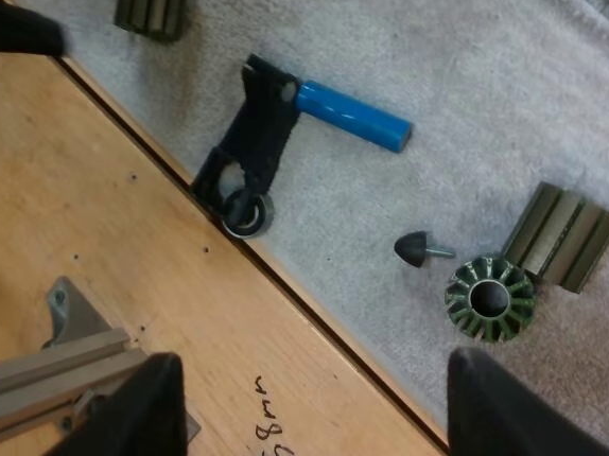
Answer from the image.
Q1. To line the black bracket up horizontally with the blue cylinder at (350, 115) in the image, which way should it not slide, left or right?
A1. left

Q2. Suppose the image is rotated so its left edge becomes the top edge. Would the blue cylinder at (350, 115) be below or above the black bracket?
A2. below

